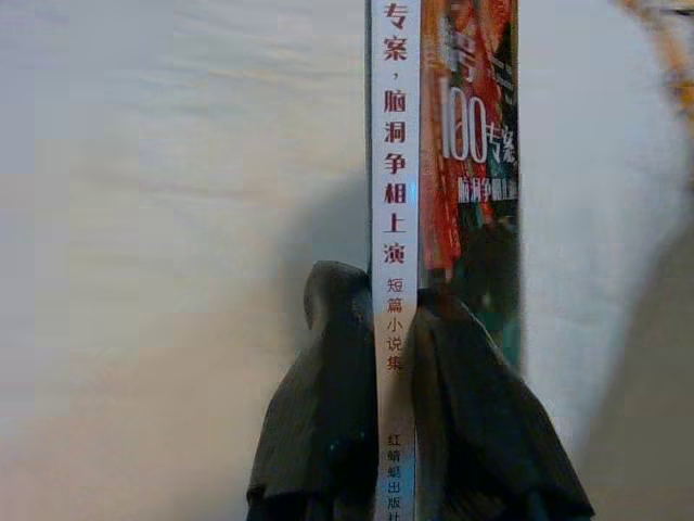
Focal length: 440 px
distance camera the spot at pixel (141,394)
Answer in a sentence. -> I'd estimate 177mm.
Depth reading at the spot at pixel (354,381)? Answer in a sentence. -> The camera is 64mm from the spot at pixel (354,381).
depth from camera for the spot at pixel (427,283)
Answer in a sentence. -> That's 96mm.
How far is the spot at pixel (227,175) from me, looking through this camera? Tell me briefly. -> Depth: 255mm.
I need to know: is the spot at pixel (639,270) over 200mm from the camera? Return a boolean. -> True
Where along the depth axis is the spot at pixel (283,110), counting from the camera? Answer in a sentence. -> I'd estimate 298mm.
